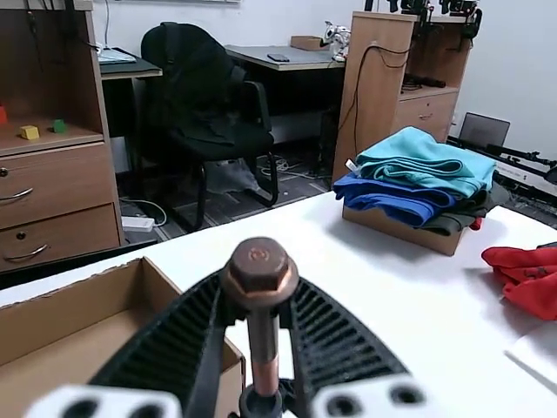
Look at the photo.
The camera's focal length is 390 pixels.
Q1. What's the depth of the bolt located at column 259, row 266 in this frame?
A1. It's roughly 11.2 cm from the lens.

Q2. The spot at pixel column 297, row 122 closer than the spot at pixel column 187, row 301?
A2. no

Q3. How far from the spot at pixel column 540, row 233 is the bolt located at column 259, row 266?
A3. Around 53.0 cm, point to point.

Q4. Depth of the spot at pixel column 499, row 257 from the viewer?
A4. About 40.3 cm from the camera.

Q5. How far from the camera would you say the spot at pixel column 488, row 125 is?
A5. The depth is 214.4 cm.

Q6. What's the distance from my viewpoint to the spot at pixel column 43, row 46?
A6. Around 100.8 cm.

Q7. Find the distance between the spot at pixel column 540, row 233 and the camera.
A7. It's about 51.0 cm away.

